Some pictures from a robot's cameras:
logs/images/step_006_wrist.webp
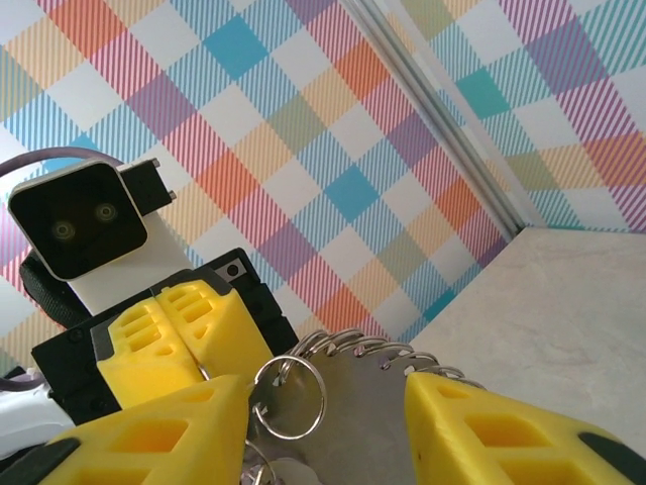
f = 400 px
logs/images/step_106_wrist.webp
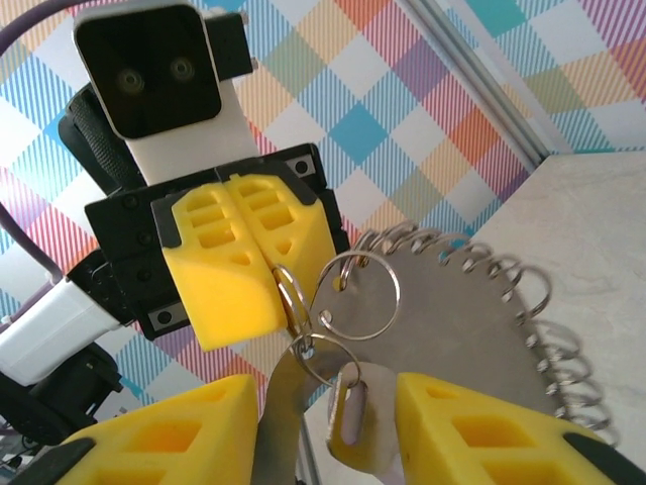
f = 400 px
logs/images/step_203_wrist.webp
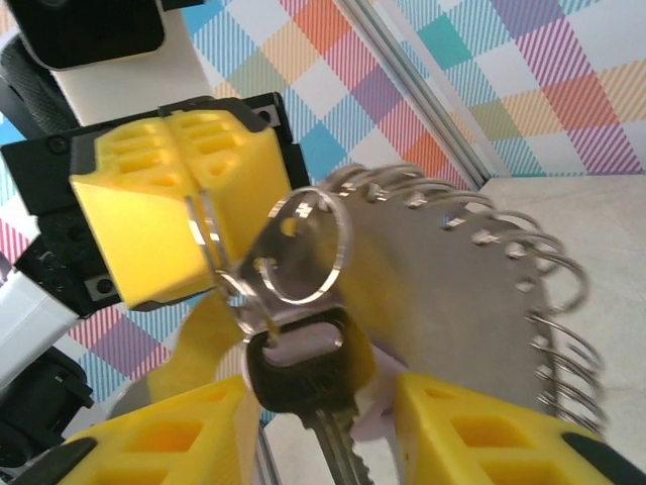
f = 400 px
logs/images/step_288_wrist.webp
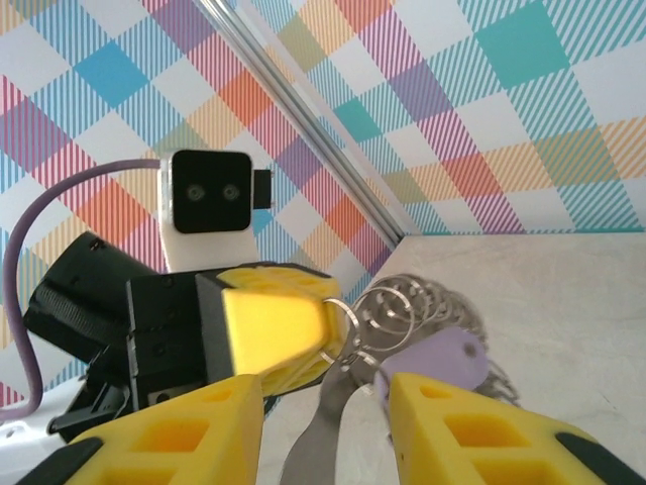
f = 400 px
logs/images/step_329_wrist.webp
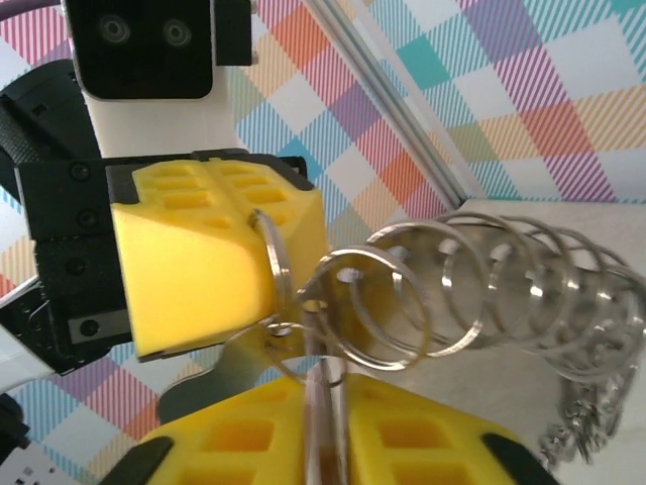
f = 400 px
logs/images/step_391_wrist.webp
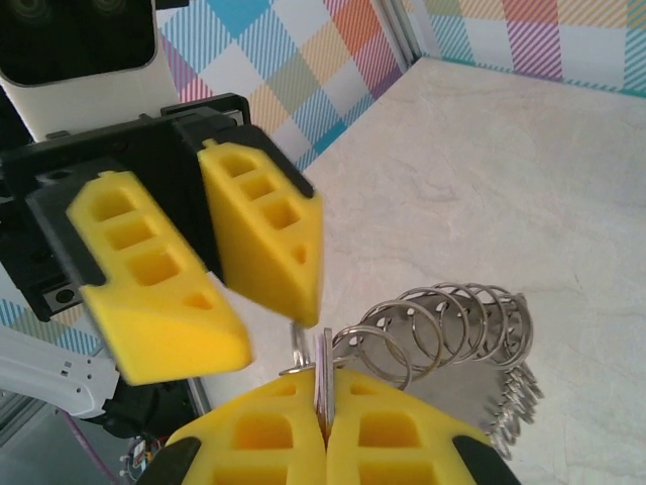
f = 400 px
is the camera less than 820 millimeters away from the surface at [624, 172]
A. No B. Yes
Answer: B
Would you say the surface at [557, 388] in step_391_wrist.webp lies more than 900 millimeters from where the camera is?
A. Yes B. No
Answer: B
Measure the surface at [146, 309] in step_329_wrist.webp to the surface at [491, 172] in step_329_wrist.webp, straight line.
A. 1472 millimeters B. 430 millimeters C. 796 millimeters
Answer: C
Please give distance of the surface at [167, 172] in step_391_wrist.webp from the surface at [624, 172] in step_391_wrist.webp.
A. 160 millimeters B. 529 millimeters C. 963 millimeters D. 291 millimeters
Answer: B
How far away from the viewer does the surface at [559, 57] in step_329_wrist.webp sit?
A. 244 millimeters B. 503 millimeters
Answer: B
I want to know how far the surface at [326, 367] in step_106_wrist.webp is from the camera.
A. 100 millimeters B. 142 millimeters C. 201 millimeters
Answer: A
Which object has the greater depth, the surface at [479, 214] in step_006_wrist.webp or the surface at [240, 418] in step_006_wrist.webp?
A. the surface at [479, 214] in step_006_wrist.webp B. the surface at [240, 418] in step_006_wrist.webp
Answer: A
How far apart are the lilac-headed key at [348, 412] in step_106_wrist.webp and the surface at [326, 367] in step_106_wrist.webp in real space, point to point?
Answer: 12 millimeters
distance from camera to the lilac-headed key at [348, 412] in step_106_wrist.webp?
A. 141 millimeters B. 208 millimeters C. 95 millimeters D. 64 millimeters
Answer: C
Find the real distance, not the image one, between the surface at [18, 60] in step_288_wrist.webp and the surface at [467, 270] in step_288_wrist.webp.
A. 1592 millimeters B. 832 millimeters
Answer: B
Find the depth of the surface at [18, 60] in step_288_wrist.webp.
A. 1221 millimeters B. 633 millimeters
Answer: B
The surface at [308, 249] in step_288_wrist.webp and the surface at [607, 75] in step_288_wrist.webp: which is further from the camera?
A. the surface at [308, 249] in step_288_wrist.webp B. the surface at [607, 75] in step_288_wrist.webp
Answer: A
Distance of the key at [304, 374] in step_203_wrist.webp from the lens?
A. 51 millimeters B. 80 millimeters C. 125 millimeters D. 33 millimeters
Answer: B
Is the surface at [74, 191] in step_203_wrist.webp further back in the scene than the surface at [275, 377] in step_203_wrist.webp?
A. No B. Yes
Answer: B
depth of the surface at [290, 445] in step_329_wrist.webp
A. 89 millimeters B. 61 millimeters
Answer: B
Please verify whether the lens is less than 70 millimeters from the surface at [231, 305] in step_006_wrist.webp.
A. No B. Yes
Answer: A
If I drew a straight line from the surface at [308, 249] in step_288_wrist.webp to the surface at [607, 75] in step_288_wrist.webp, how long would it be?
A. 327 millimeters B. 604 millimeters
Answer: B
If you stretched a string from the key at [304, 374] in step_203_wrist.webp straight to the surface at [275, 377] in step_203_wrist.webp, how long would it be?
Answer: 6 millimeters
